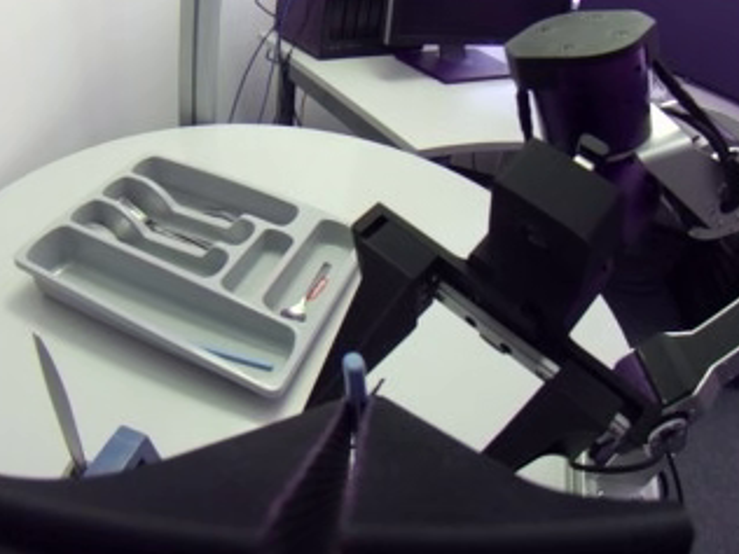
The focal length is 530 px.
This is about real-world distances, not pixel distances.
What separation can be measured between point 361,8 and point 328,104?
0.947ft

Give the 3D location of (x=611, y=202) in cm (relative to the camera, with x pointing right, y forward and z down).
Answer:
(8.2, 16.6, -2.5)

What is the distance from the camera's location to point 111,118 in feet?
3.301

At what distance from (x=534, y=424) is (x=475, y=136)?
950 mm

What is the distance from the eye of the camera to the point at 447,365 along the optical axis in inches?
22.73

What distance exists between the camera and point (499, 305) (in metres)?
0.211

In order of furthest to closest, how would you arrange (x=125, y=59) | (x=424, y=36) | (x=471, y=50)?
(x=471, y=50)
(x=424, y=36)
(x=125, y=59)

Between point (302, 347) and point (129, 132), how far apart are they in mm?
842

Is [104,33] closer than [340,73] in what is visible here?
Yes

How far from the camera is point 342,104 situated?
3.833 ft

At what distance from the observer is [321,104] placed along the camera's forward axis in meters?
1.279

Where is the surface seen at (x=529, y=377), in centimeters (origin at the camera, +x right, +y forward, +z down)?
(18.2, 57.8, 11.5)

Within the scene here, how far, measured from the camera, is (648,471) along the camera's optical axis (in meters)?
0.407

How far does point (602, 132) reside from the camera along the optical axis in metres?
0.209

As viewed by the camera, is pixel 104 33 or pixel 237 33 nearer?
pixel 104 33

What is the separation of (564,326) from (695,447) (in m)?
1.582

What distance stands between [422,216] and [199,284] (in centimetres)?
37.2

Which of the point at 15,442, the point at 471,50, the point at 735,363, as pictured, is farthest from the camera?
the point at 471,50

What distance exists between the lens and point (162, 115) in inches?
47.61

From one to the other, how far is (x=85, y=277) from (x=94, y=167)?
28.3 centimetres

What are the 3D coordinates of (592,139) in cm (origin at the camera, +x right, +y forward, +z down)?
(9.8, 21.2, -6.0)

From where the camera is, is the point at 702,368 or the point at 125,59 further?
the point at 125,59

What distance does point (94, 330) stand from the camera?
535mm
